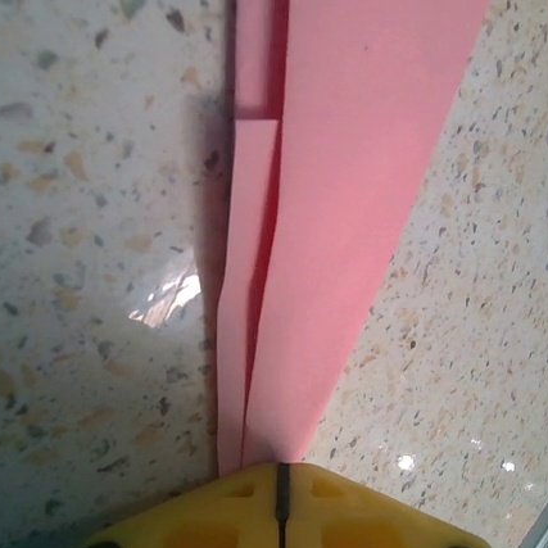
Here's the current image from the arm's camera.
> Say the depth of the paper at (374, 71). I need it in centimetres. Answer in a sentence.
The camera is 7.6cm from the paper at (374, 71).
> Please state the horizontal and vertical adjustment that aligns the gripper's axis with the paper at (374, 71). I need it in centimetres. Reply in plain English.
1.3cm to the right and 7.0cm up to line up with the paper at (374, 71).
